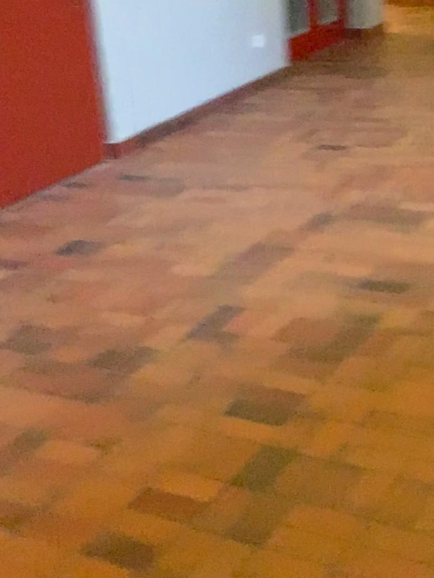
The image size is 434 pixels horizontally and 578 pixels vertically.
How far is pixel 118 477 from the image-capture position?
2762 mm

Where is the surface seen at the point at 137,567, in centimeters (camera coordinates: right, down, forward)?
(-19, 67, 240)

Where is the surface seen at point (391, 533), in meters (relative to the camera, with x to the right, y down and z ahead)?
(0.43, 0.60, 2.43)

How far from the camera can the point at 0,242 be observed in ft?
15.0

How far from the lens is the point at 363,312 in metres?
3.59

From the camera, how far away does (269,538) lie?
2457 millimetres

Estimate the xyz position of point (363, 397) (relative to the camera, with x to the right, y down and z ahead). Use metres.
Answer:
(0.45, 0.33, 3.04)

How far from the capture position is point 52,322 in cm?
374

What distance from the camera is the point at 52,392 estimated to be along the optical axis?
3.24 m

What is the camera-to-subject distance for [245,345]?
343cm

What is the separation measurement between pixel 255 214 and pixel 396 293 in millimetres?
1119

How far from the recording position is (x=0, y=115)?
501cm

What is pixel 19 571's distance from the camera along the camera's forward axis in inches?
95.4
